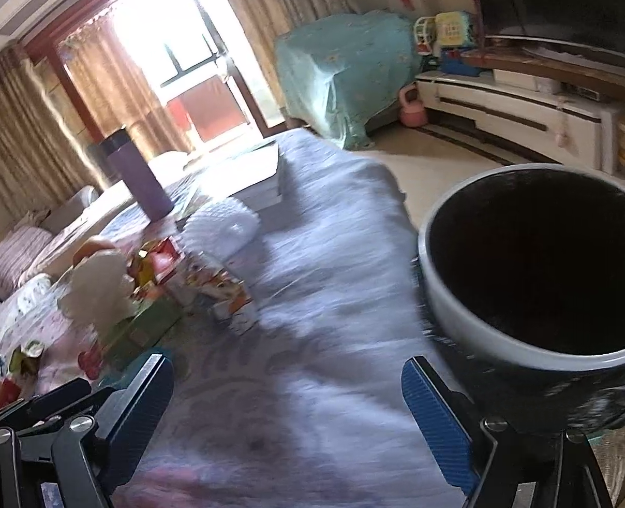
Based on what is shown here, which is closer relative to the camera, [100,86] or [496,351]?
[496,351]

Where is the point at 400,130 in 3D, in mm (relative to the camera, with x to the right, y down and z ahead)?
(490, -676, 1617)

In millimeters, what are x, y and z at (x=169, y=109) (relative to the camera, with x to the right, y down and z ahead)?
(-1438, -1518, 2828)

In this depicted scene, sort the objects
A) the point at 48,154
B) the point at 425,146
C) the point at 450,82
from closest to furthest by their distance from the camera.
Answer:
the point at 450,82
the point at 425,146
the point at 48,154

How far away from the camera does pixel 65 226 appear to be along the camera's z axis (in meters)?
1.722

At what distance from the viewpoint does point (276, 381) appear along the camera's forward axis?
176 mm

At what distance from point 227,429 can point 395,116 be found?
1.770 metres

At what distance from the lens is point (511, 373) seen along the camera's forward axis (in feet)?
0.371

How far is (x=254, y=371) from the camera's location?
18.8 centimetres

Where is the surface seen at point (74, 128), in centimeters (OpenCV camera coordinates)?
(-173.9, -98.0, 176.3)

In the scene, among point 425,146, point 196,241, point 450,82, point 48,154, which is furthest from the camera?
point 48,154

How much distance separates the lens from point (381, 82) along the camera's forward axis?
1.481 m

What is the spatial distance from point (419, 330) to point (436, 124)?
161.9 cm

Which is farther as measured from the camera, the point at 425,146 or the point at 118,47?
the point at 118,47

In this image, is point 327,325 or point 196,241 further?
point 196,241

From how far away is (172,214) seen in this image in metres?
0.500

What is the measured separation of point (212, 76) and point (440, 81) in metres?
2.479

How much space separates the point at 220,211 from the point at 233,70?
87.70 inches

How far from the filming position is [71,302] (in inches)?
8.67

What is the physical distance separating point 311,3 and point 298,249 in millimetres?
2398

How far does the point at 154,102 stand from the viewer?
8.873ft

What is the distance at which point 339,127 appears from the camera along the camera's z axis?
1.623 m

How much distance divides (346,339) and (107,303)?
20.0 cm
